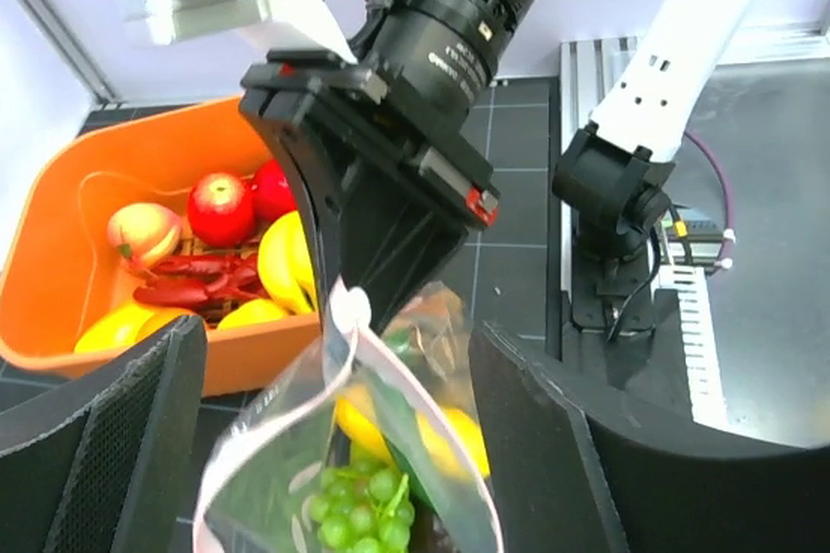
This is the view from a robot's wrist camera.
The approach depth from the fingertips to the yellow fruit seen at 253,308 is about 22.9 centimetres.
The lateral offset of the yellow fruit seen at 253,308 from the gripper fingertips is 8.3 centimetres left.
